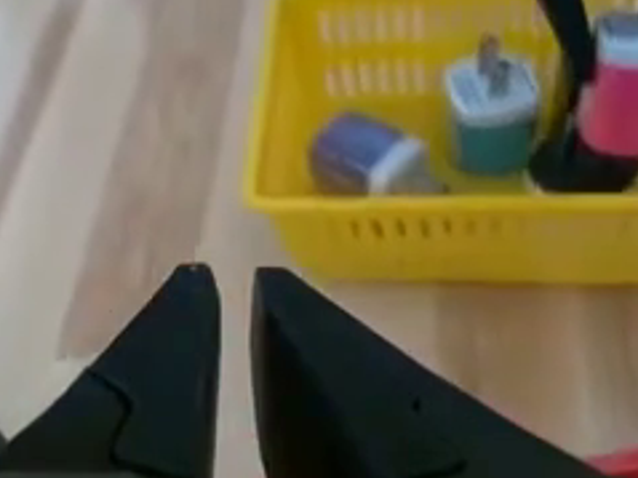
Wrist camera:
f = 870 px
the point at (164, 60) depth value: 40.5 cm
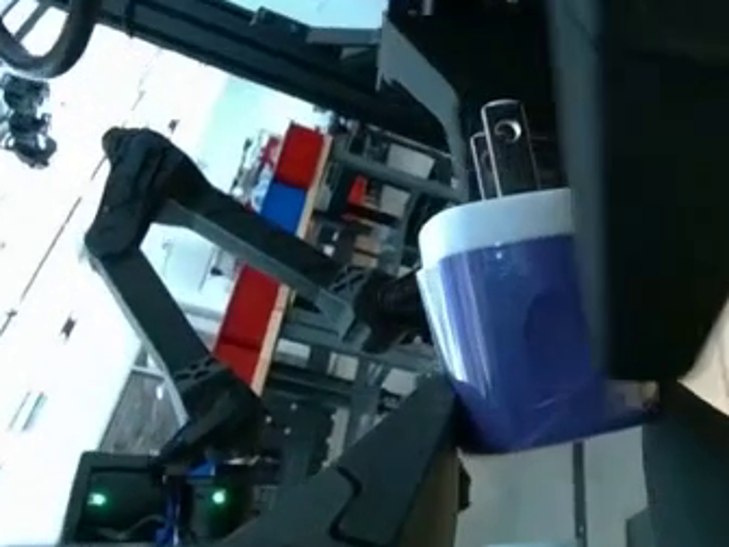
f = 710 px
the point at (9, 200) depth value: 413.6 cm
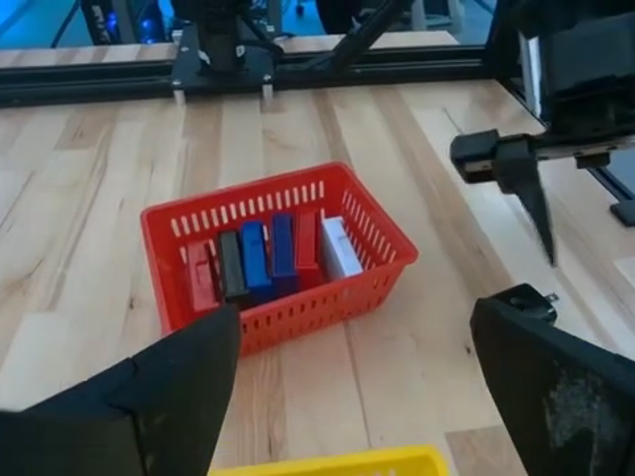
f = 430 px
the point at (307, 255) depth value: 28.9 cm
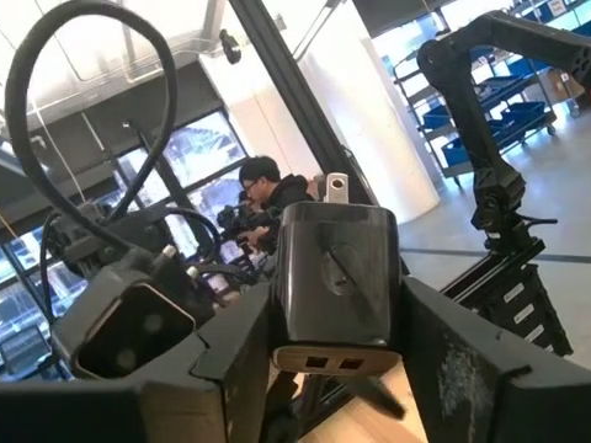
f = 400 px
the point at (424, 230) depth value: 383.3 cm
